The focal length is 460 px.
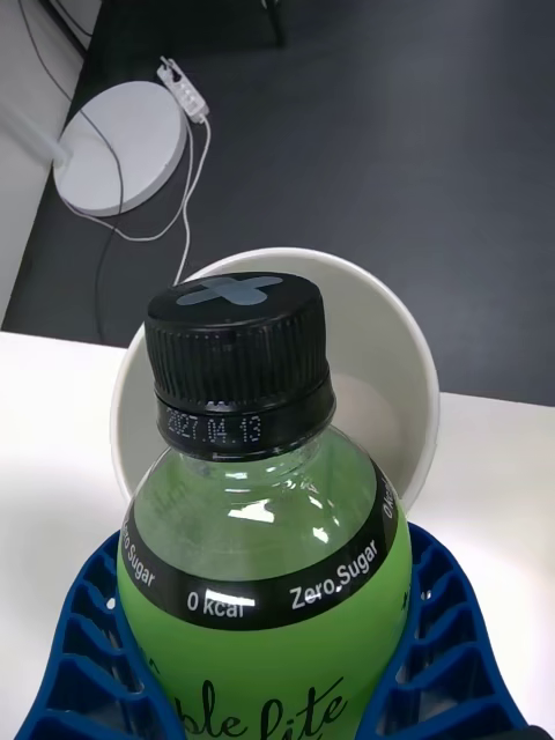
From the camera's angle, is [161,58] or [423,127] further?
[161,58]

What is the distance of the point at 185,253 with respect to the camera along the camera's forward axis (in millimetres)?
1487

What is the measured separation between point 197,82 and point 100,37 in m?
0.65

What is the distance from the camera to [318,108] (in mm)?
1485

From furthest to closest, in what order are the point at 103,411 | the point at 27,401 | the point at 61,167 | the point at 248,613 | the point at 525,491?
the point at 61,167, the point at 27,401, the point at 103,411, the point at 525,491, the point at 248,613

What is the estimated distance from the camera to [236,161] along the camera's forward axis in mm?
1529

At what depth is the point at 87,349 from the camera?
61.1cm

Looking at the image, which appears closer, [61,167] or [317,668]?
[317,668]

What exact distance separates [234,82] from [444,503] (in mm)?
1712

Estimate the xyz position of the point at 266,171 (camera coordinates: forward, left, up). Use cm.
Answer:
(147.9, 2.3, 66.0)

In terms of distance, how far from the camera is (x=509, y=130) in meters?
1.26

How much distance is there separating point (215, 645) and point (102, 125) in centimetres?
201.8

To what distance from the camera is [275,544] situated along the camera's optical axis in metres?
0.09

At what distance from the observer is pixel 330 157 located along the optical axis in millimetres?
1416

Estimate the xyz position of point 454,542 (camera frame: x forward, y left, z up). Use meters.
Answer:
(0.424, -0.171, -0.159)

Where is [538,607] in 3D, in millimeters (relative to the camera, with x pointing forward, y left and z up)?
(392, -231, -205)

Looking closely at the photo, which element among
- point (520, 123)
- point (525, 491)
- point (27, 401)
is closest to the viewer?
point (525, 491)

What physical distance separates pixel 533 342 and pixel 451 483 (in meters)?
0.82

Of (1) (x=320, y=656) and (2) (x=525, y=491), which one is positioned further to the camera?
(2) (x=525, y=491)

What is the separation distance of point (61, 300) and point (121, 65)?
1.05 m

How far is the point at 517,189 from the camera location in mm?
1209

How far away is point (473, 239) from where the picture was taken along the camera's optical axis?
1207mm

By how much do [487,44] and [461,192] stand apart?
517mm
